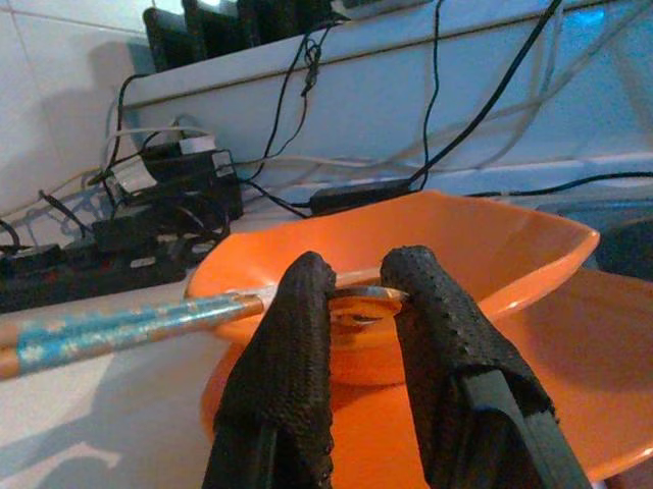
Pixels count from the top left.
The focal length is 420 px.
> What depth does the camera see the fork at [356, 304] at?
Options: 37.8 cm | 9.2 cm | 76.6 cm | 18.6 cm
9.2 cm
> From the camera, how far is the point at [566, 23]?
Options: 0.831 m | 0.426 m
0.426 m
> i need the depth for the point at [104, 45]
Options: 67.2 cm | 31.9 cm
67.2 cm
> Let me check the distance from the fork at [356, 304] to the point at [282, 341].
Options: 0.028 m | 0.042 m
0.028 m
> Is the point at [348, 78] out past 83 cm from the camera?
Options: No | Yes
No
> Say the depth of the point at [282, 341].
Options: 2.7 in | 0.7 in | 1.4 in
2.7 in
